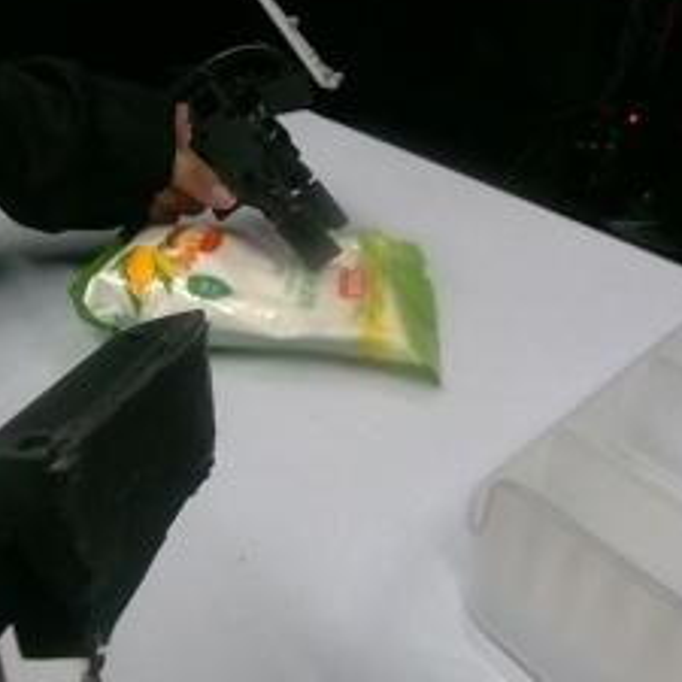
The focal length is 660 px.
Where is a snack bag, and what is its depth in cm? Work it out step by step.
Pixel: (350, 310)
Opposite edges: (97, 257), (435, 310)
Size in pixels = sqrt((435 - 97)^2 + (310 - 257)^2) = 342 px
Physical size ≈ 20.3 cm
Depth = focal length * physical size / size in pixels = 660 * 20.3 / 342 = 39.2 cm
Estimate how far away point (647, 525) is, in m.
0.243
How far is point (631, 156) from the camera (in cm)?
203.4
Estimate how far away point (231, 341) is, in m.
0.365
